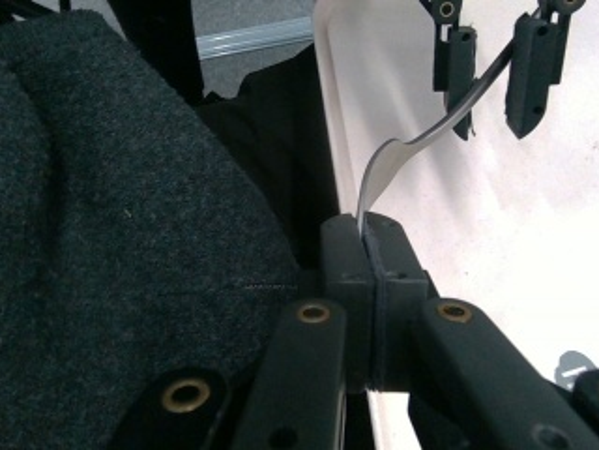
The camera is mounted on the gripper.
The spot at (352,130) is how far from the camera in m? Answer: Approximately 0.227 meters
In this picture, how far from the camera is the spot at (47,49) in m? Answer: Approximately 0.242 meters
Q: distance between the spot at (47,49) and the spot at (560,299) in m? Answer: Approximately 0.300 meters
How long would a straight line from the spot at (352,130) to the spot at (29,64) be in m? Answer: Approximately 0.187 meters
